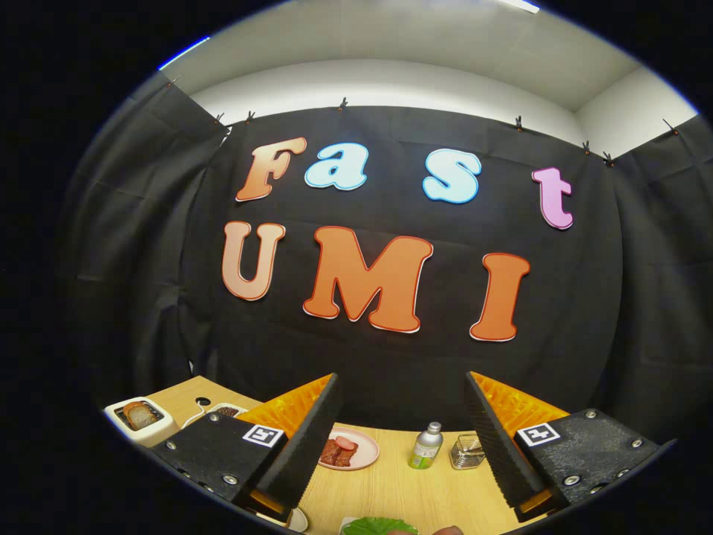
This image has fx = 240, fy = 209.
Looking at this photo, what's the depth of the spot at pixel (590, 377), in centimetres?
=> It's roughly 48.6 centimetres from the lens.
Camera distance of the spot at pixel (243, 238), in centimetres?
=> I'd estimate 85.7 centimetres.
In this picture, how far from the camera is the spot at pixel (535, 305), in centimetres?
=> About 58.9 centimetres.
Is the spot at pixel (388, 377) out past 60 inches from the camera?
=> no
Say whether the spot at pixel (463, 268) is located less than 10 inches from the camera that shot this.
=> no
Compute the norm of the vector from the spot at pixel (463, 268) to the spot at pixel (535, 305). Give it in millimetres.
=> approx 273 millimetres
